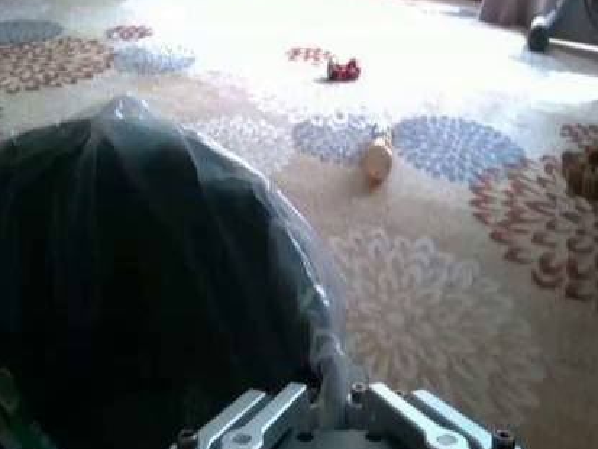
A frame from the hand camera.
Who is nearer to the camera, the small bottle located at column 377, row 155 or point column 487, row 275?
point column 487, row 275
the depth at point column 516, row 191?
about 109.1 cm
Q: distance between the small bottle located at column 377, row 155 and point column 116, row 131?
about 93.5 cm
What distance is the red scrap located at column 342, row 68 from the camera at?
about 165.8 cm
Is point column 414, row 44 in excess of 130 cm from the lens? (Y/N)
Y
